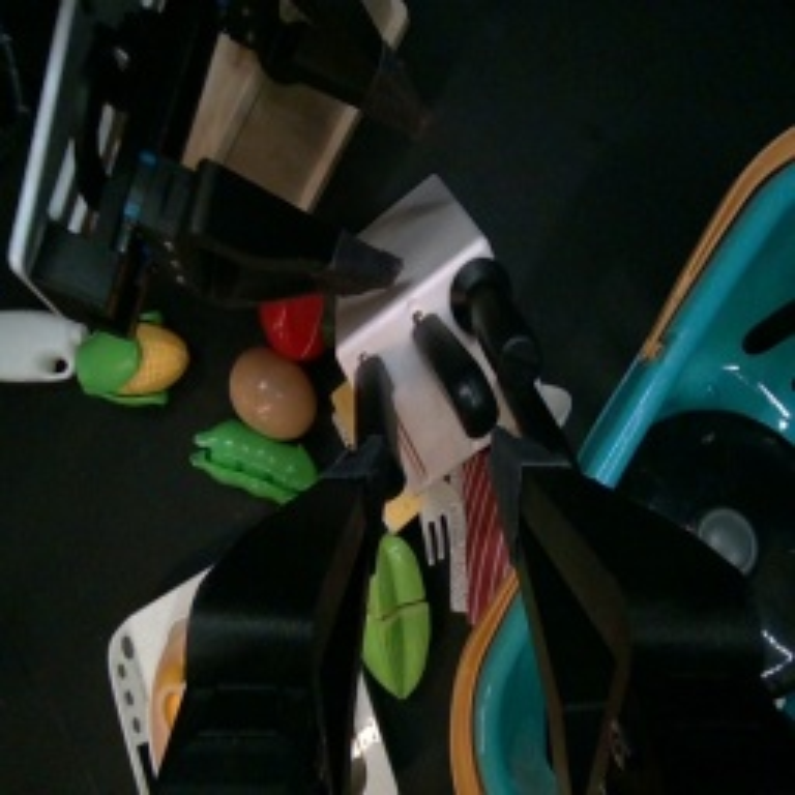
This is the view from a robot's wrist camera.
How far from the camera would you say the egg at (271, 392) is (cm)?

29.4 cm

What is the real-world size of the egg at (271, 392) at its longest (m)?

0.052 m

